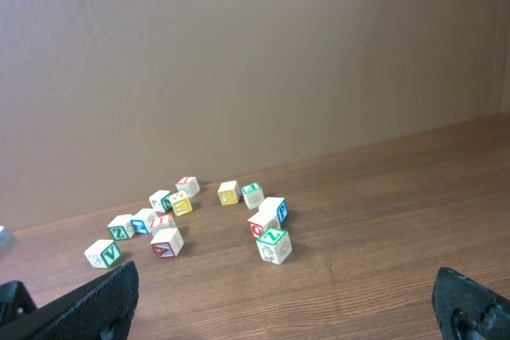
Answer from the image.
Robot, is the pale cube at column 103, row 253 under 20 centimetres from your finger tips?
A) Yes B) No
B)
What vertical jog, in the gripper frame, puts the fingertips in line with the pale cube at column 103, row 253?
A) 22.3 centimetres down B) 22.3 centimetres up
A)
